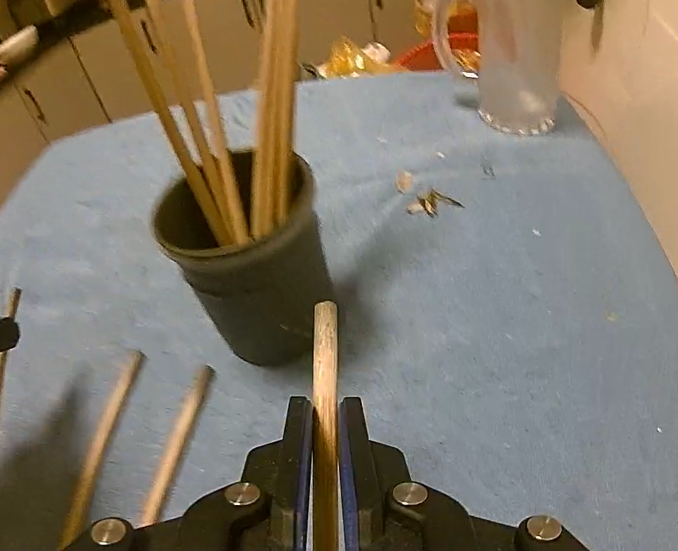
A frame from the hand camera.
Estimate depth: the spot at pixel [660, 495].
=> 16.1 cm
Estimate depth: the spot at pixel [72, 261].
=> 34.0 cm
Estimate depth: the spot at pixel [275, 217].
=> 22.1 cm
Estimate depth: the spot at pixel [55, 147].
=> 52.3 cm
